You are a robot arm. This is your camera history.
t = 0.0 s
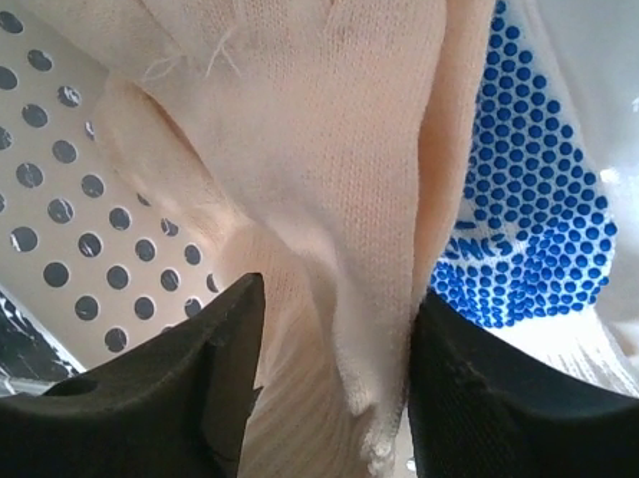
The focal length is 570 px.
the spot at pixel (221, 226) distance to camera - 19 centimeters
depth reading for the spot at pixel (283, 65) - 12 centimeters
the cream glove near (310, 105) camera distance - 12 centimeters
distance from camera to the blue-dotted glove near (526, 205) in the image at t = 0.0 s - 14 centimeters
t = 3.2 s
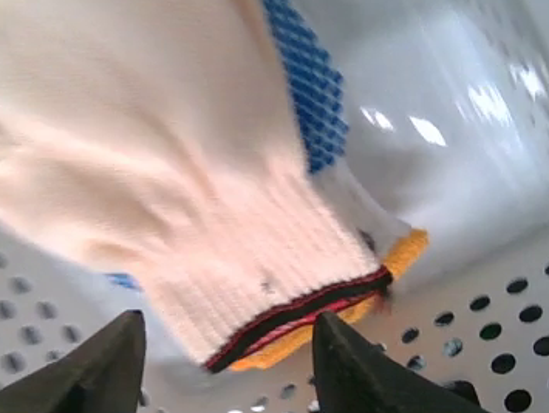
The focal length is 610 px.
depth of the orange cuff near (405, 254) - 20 centimeters
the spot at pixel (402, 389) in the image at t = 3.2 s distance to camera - 9 centimeters
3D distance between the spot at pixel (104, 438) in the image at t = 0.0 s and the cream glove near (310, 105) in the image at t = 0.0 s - 8 centimeters
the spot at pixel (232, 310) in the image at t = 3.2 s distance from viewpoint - 20 centimeters
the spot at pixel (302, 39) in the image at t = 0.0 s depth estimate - 11 centimeters
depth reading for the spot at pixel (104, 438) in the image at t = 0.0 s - 5 centimeters
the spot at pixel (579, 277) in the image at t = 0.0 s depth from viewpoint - 15 centimeters
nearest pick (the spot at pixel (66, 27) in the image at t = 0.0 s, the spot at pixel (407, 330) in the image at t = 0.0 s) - the spot at pixel (407, 330) in the image at t = 0.0 s
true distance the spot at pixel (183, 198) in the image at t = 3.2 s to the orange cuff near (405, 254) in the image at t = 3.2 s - 7 centimeters
